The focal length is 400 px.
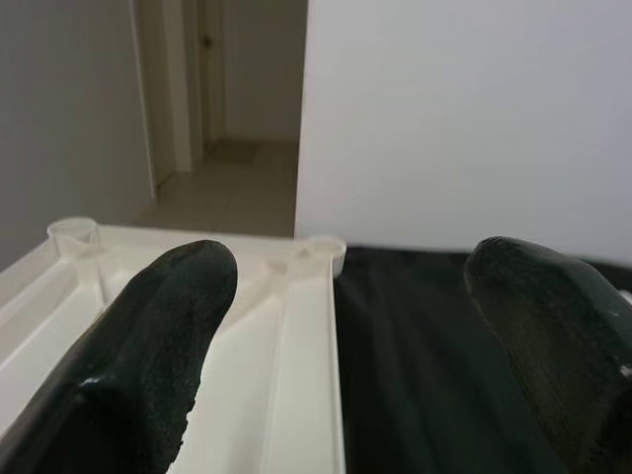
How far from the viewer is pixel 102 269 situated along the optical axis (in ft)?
1.46

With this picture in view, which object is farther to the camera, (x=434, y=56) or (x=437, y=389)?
(x=434, y=56)

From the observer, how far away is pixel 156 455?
63 millimetres

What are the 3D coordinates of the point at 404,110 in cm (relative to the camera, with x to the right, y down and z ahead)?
(10.8, -15.9, 51.3)

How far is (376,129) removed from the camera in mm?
522

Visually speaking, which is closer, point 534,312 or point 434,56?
point 534,312

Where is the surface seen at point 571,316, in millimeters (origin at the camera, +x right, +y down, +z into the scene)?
(40, 13, 64)

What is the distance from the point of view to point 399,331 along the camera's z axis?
421mm

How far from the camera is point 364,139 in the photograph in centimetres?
52.7

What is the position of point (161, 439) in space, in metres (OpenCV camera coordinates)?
(-0.025, 0.033, 0.063)

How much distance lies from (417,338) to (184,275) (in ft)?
1.21

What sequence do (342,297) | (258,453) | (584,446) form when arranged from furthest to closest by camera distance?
(342,297), (258,453), (584,446)

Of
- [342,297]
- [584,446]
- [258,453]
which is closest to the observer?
[584,446]

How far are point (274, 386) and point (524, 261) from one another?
0.911ft

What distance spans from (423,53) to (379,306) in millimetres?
308

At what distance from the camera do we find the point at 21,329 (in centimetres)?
35.3

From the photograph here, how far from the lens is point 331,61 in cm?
48.8

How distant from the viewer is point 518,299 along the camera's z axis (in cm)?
7.7

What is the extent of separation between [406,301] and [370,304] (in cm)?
4.4

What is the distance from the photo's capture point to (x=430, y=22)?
46.8 cm

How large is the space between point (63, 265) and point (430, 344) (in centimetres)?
40.4

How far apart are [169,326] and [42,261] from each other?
46.7cm
